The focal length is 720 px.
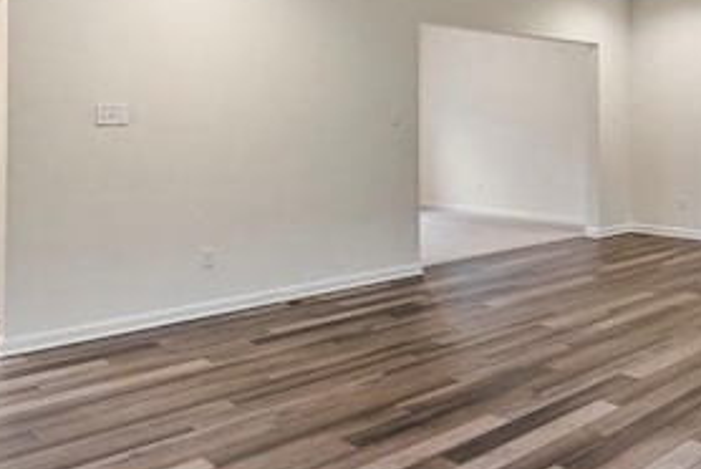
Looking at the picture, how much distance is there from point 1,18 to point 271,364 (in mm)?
2739

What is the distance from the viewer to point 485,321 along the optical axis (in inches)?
184

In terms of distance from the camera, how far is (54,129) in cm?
452

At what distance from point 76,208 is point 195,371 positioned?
1291mm

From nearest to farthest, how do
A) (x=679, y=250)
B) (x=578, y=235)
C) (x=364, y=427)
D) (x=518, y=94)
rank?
(x=364, y=427), (x=679, y=250), (x=578, y=235), (x=518, y=94)

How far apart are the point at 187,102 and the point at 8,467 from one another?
2469mm

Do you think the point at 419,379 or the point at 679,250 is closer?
the point at 419,379

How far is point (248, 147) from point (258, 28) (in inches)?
32.4

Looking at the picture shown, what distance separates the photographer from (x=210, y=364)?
13.7 feet

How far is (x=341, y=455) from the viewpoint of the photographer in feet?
9.79

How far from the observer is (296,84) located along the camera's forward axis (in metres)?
5.34

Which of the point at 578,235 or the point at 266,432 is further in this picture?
the point at 578,235

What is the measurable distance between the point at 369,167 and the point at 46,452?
3139 mm

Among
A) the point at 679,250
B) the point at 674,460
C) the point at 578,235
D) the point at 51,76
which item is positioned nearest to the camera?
the point at 674,460

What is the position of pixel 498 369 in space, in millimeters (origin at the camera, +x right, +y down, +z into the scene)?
(783, 690, 3773)

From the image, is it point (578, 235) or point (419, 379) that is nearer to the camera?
point (419, 379)

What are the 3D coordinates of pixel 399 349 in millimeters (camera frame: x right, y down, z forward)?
(312, 632, 4222)

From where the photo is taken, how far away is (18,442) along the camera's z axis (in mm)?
3382

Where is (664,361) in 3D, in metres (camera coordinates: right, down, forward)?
(1.67, 0.68, 3.68)

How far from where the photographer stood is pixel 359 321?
4.84 m

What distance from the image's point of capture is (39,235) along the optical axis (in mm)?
4543

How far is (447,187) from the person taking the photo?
35.1 ft

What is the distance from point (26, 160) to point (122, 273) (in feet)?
2.80
